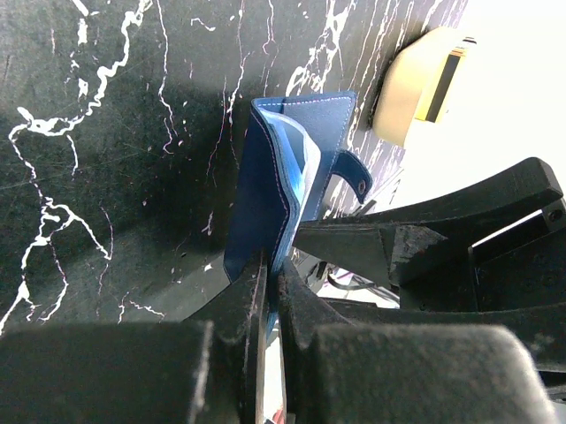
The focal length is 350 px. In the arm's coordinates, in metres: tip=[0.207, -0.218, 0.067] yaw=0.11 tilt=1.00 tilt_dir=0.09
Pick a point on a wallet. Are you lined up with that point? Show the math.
Wallet: at (292, 156)
Going straight down, the gripper lands at: (240, 240)
Offset right in the picture ~ 0.024 m
Offset up in the picture ~ 0.037 m
Picture right, in the arm's axes = (cos(yaw), sin(yaw)) = (cos(0.11), sin(0.11)) = (0.994, 0.110)
Picture up, in the arm's axes = (-sin(yaw), cos(yaw)) = (-0.110, 0.994)
Move = offset right * picture right + offset up * picture up = 0.024 * (0.994, 0.110) + 0.037 * (-0.110, 0.994) = (0.020, 0.039) m
Goal = tip + move = (0.207, -0.218) + (0.020, 0.039) = (0.227, -0.179) m
Length of the move = sqrt(0.020**2 + 0.039**2) = 0.044 m
Lined up (within 0.02 m)? 0.044 >= 0.02, so no
